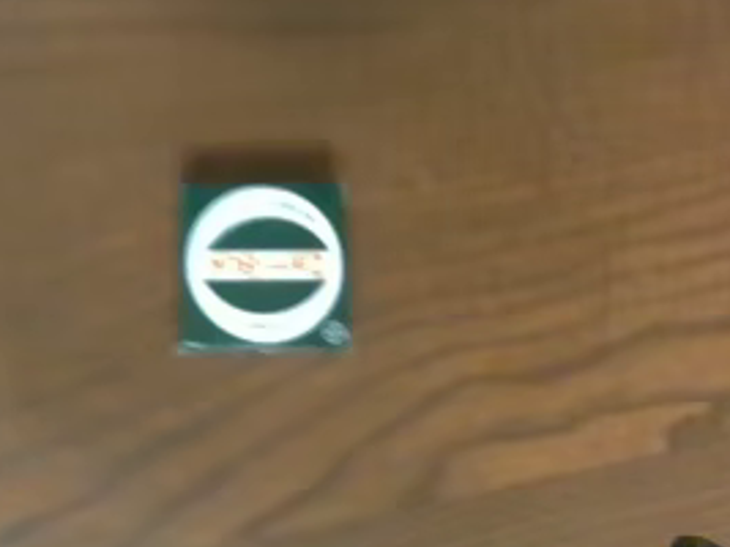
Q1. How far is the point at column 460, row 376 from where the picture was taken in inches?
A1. The picture puts the point at column 460, row 376 at a depth of 14.2in.

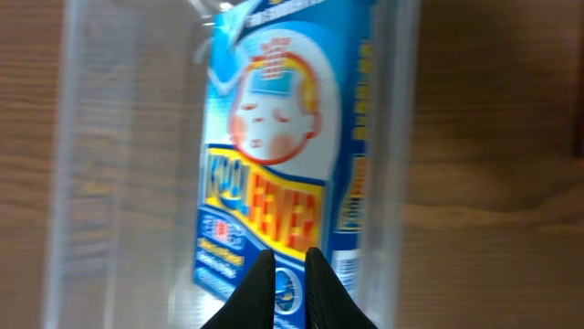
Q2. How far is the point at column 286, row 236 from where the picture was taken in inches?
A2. The picture puts the point at column 286, row 236 at a depth of 5.4in.

